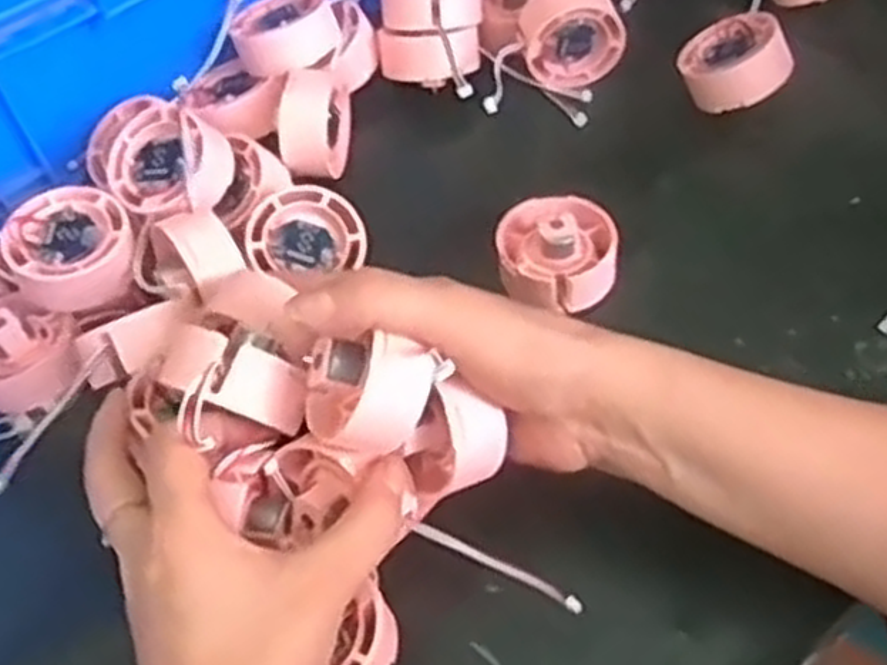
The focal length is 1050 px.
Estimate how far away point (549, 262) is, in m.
0.475
